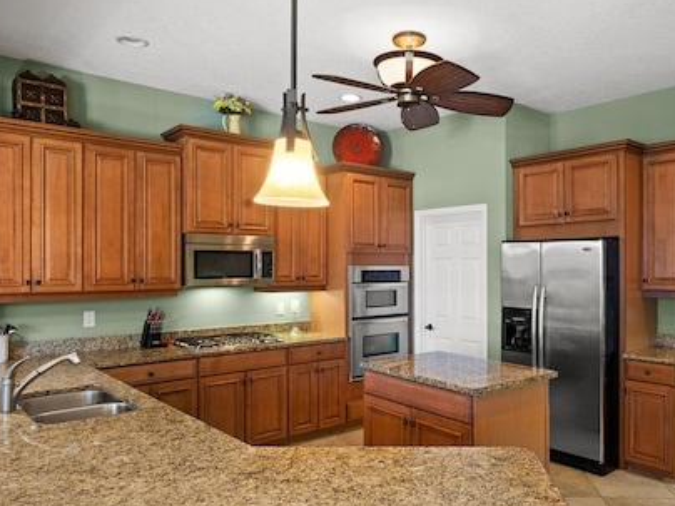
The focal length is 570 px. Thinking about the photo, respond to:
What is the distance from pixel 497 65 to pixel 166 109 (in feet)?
8.58

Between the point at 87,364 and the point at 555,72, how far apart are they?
3.68m

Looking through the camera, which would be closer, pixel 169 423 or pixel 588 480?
pixel 169 423

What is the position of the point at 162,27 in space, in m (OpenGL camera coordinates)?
(-0.99, 1.30, -3.47)

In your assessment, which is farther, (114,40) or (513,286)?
(513,286)

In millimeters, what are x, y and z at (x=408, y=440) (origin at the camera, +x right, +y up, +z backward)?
(405, -1057, -3146)

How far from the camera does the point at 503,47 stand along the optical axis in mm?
3498

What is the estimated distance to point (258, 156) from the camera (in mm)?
4782

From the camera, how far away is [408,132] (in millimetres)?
5625

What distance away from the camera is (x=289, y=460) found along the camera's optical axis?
168 centimetres

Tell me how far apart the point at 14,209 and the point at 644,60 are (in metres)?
4.20

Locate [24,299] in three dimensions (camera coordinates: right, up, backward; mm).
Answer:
(-1981, -304, -3931)

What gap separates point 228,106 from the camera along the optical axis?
4687 millimetres

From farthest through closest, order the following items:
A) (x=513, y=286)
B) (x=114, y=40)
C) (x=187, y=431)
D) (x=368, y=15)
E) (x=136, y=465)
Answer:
(x=513, y=286) → (x=114, y=40) → (x=368, y=15) → (x=187, y=431) → (x=136, y=465)

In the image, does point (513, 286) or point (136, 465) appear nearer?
point (136, 465)

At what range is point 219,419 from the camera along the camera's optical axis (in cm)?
429

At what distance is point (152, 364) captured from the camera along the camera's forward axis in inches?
160

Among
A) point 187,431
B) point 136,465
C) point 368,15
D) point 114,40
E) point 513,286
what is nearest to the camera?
point 136,465

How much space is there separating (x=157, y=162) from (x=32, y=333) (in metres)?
1.45

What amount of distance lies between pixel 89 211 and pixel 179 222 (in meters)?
0.61

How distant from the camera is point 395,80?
3.38m

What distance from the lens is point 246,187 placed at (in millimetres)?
4738

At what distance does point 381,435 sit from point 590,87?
10.0 ft
